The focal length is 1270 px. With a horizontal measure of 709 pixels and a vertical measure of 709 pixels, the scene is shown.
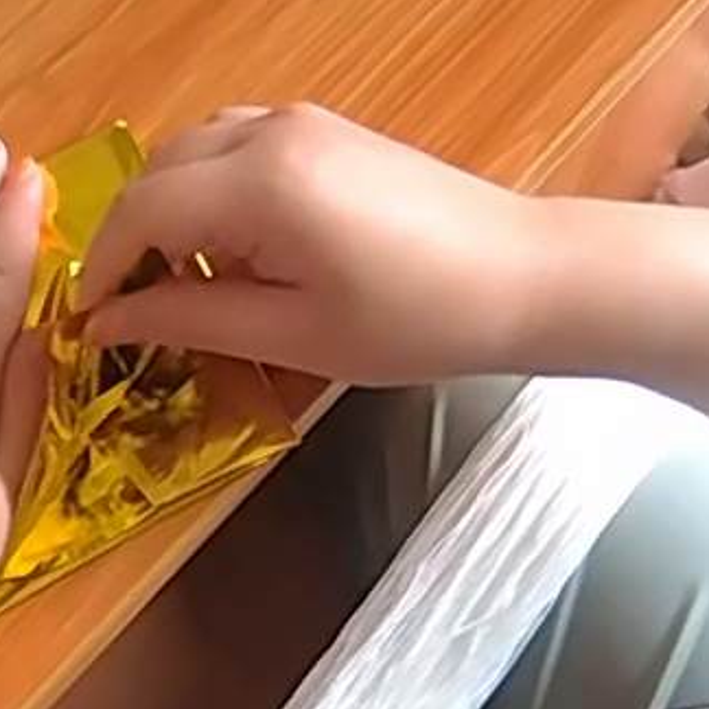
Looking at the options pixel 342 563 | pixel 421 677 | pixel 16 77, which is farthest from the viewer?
pixel 342 563

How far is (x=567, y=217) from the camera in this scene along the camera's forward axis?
0.363 meters

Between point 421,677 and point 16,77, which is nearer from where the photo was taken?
point 16,77

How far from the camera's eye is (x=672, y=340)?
1.188 ft

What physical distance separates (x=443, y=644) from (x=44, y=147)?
0.274m

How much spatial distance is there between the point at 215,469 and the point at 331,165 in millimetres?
111

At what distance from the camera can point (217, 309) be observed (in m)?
0.340

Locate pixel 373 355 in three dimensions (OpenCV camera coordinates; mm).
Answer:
(5, 0, 345)

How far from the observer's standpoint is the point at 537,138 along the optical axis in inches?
16.41

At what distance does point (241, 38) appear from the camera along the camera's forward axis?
429 millimetres

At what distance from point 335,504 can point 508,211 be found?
31.1 centimetres

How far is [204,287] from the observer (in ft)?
1.108

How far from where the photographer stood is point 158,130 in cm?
41.5

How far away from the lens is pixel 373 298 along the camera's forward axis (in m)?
0.332

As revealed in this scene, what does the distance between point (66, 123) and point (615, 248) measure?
0.185 m

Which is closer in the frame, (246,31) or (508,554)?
(246,31)

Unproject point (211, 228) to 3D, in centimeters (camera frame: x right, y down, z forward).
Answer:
(-3.7, -3.3, 32.5)

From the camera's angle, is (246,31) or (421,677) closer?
(246,31)

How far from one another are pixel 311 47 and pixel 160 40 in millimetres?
52

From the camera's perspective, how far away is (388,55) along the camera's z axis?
428mm

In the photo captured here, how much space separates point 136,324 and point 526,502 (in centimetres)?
27.2

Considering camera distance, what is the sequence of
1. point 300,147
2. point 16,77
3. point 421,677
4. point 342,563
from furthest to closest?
point 342,563 → point 421,677 → point 16,77 → point 300,147

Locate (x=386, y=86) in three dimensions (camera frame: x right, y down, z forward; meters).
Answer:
(0.011, -0.091, 0.424)
